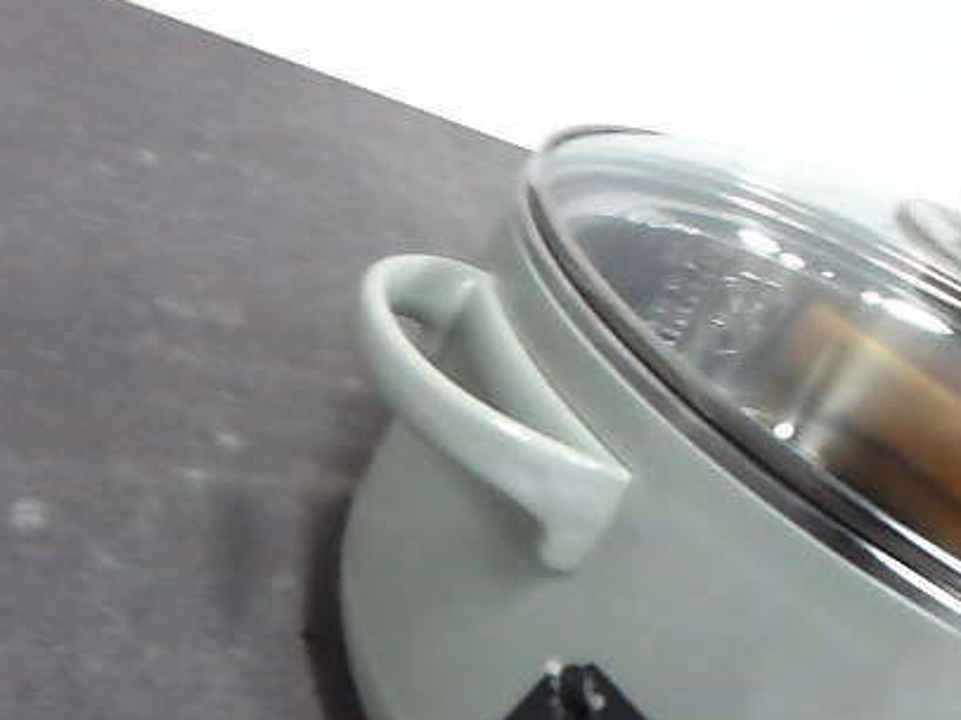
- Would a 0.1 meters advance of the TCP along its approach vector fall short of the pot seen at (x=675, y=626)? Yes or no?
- No.
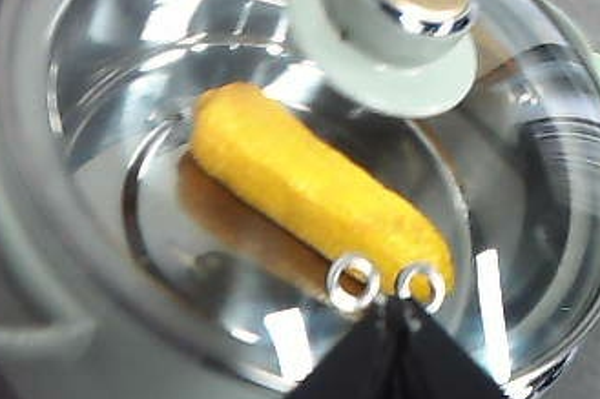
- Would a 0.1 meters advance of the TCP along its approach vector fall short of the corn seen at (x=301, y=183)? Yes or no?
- Yes.
